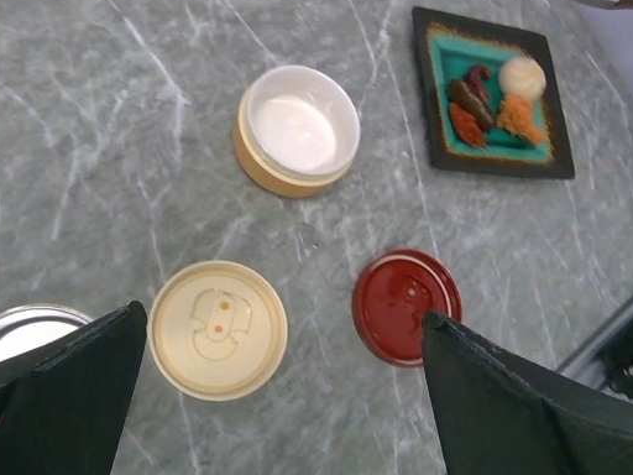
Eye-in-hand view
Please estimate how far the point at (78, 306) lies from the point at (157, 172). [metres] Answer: 0.136 metres.
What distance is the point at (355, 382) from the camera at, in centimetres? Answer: 45.0 centimetres.
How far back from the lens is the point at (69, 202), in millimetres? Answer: 400 millimetres.
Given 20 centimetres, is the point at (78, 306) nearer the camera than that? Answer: No.
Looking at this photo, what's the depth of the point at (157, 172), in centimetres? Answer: 43.6 centimetres.
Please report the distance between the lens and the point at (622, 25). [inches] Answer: 29.4 inches.
